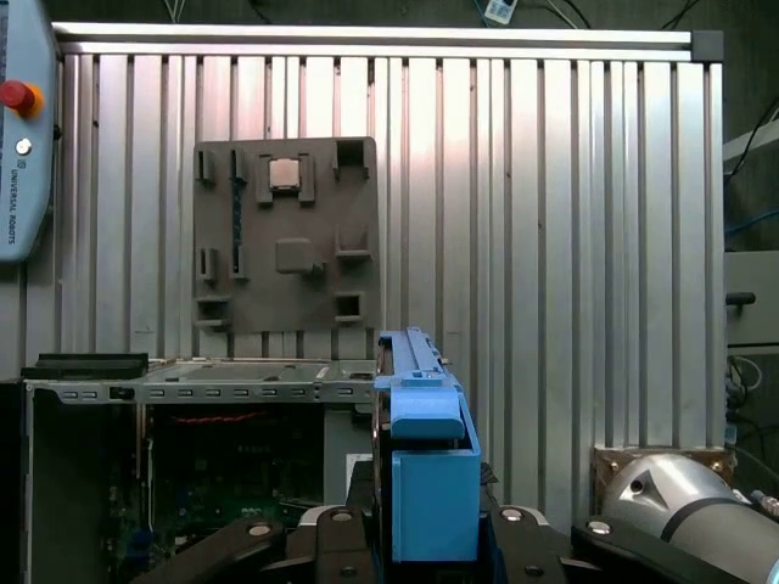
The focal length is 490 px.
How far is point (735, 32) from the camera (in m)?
1.434
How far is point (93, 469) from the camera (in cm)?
49.5
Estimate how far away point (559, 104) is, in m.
0.566
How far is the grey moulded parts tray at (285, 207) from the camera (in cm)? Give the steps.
True size ≈ 21.6 cm
Opposite edges: (282, 141), (288, 330)
Size in the image = √((288 - 282)² + (330 - 141)²) = 189 px
Depth = focal length · true size / size in the image = 490 · 21.6 / 189 = 56.0 cm
